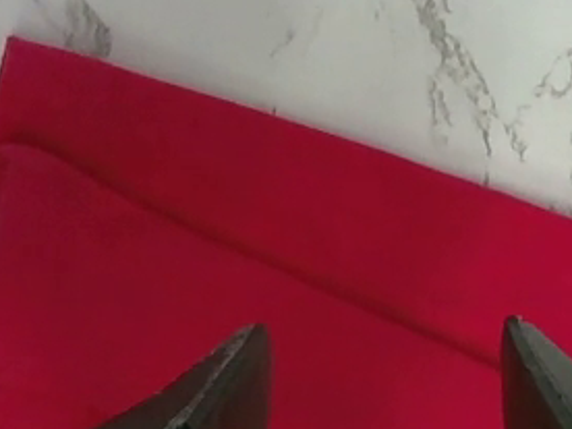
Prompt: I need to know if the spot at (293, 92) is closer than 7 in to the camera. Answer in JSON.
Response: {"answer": false}

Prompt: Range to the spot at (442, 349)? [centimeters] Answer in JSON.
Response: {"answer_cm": 23.9}

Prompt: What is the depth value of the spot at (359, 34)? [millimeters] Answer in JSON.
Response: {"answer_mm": 222}

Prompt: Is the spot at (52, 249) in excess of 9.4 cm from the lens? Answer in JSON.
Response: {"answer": true}

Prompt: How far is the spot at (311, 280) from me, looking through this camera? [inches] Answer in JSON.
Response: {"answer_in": 8.8}

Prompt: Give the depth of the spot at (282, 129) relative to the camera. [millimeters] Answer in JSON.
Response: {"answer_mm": 216}

